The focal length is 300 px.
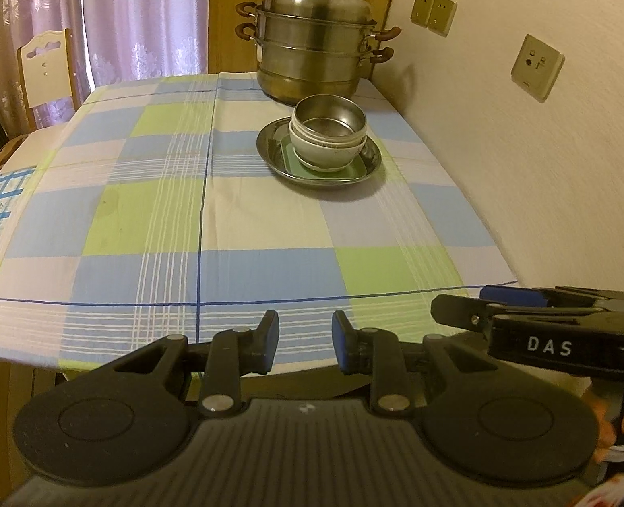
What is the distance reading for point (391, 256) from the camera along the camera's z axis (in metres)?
0.402

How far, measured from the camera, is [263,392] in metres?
0.292

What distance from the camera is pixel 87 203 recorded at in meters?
0.375

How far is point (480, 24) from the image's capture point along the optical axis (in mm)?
369

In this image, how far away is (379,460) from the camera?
4.5 cm

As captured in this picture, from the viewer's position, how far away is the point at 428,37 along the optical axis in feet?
1.741

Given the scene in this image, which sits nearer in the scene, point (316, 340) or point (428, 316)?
point (316, 340)

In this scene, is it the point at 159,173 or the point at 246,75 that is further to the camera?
the point at 246,75

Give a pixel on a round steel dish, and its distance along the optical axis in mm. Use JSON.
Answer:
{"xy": [371, 157], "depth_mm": 497}

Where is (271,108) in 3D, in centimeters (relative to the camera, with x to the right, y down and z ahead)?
(-9.1, -32.3, 61.4)

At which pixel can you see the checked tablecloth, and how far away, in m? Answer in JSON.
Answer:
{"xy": [249, 226], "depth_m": 0.397}

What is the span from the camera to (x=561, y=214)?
0.317 meters

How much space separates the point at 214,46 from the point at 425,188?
0.678 m

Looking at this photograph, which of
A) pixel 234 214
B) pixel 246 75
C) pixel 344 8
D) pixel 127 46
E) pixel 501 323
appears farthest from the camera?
pixel 127 46

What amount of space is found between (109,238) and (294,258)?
0.260 meters

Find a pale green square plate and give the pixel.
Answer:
(347, 173)

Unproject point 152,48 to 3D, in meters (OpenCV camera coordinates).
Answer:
(-0.878, -1.128, 1.196)

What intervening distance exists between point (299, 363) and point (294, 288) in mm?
91

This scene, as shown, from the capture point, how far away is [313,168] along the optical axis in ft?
1.533

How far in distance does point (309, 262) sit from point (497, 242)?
34.0 centimetres

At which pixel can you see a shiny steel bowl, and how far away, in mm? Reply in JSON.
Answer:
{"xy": [329, 118], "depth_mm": 474}
